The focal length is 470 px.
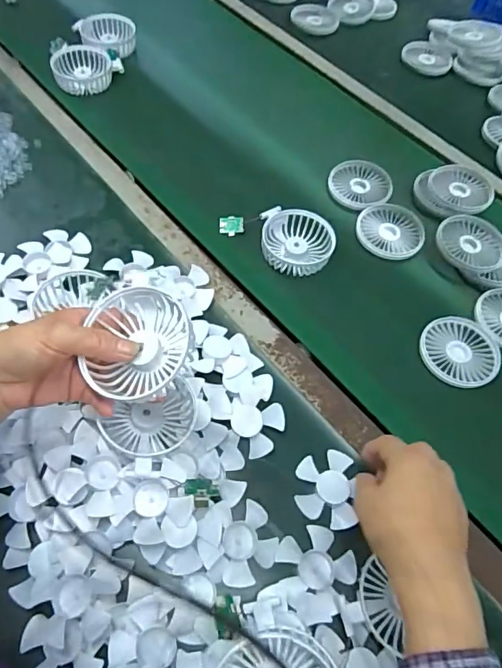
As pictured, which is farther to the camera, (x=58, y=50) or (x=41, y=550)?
(x=58, y=50)

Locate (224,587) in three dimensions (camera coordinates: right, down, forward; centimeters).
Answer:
(-2.4, 21.8, 39.6)

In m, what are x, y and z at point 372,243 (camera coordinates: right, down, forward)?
(0.157, -0.118, 0.637)

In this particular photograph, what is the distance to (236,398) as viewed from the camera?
48.6cm

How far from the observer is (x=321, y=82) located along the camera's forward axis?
0.855 meters

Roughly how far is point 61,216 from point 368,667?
0.577 meters

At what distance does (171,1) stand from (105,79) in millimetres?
369

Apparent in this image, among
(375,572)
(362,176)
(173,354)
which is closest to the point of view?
(173,354)

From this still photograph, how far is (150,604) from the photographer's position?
37.9 centimetres

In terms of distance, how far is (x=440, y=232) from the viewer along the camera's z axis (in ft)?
2.136

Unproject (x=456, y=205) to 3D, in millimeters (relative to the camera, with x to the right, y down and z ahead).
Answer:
(281, -175, 675)

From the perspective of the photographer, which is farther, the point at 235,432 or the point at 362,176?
the point at 362,176

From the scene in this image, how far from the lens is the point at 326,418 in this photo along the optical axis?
1.614 ft

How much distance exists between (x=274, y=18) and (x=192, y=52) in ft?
0.610

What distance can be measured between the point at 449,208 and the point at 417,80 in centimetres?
35.4

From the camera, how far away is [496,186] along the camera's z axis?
723 millimetres

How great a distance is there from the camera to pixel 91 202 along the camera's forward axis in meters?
0.612

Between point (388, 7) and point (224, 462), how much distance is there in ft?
3.288

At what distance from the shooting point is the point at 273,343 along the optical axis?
1.756 feet

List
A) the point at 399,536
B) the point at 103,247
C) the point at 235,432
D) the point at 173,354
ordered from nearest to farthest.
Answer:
the point at 399,536 < the point at 173,354 < the point at 235,432 < the point at 103,247

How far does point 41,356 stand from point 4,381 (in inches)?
1.34

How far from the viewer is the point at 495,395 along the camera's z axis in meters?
0.594
